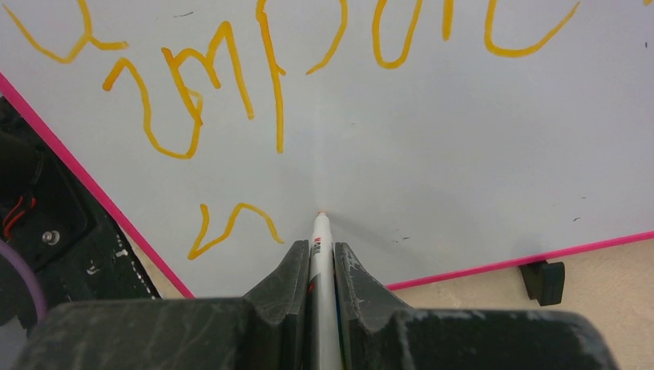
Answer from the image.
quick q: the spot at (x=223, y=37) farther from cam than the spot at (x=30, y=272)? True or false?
false
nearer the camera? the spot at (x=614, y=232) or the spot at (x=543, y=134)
spot at (x=543, y=134)
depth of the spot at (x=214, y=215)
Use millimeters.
194
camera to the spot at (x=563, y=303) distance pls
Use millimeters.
228
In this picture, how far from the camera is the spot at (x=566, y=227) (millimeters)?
207
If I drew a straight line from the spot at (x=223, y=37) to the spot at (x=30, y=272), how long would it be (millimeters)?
256
